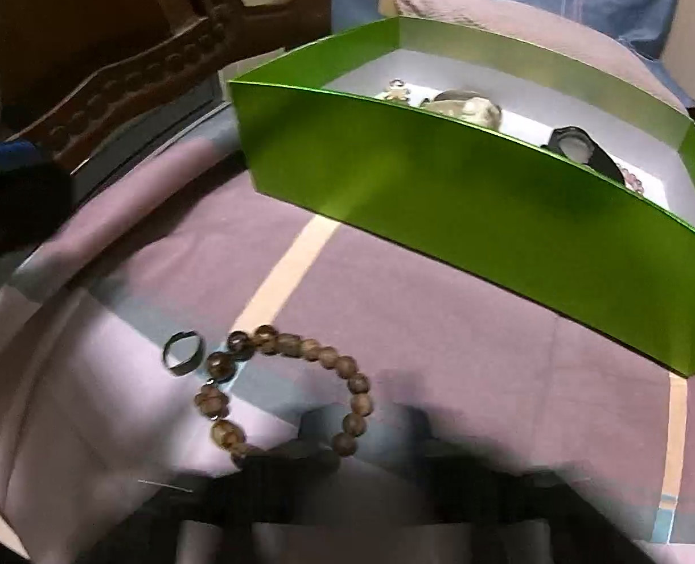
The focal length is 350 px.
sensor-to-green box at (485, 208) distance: 0.13 metres
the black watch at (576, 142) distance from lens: 0.19 metres
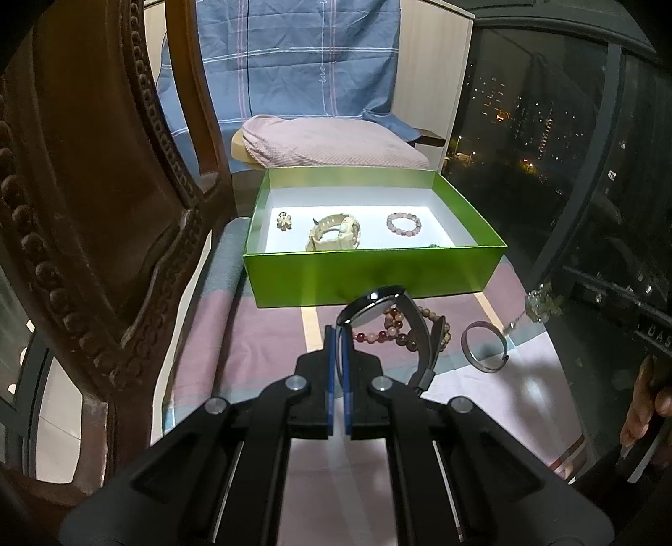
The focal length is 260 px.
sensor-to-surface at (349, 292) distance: 0.26 metres
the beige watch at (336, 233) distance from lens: 0.33 metres
